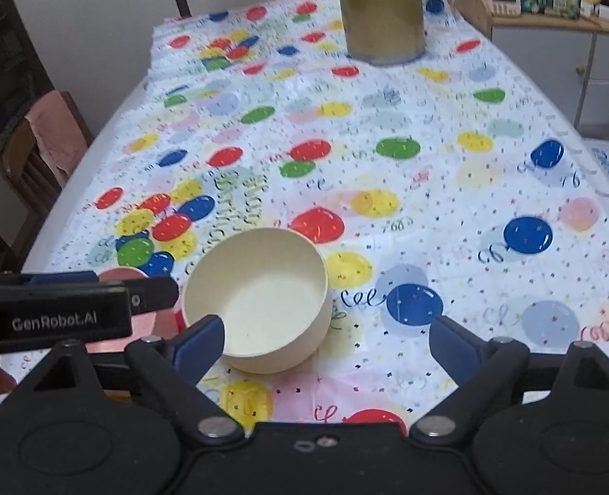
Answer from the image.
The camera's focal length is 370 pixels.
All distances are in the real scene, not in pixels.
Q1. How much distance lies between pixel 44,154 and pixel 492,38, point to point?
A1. Around 120.1 cm, point to point.

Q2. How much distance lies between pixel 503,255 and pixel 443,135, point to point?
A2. Around 17.8 cm, point to point.

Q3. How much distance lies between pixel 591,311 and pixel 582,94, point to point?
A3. Around 74.2 cm, point to point.

